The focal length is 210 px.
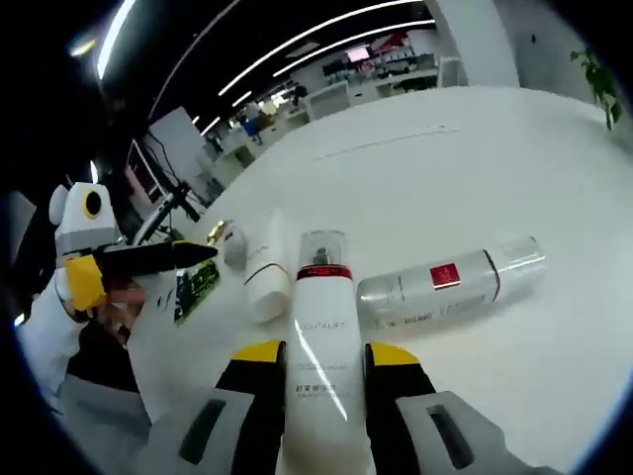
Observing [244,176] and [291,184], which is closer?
[291,184]

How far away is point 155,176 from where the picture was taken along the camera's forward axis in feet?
1.521

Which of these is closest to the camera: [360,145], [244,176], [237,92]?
[360,145]

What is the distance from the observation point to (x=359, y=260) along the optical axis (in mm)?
180

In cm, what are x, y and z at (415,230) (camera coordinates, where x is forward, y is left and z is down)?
(17.4, -7.7, -1.5)

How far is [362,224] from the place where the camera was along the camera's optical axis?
0.697 feet

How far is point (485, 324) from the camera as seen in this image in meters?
0.096

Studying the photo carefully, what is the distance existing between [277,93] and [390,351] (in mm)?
5578

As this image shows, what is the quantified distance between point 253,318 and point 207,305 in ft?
0.417

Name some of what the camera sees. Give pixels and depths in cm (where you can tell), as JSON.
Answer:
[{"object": "red square label", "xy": [450, 282], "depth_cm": 9.9}, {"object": "small white tube", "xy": [265, 272], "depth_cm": 17.8}, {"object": "white table", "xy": [514, 148]}]

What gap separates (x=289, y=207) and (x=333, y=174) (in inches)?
3.56

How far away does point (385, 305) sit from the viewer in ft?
0.362

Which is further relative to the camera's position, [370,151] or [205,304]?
[370,151]

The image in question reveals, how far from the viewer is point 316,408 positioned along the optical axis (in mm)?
68

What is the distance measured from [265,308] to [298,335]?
0.253ft

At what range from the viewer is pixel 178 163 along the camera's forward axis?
2989 mm

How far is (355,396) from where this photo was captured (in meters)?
0.073

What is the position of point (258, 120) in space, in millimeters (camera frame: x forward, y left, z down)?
(2432, 977, -1783)
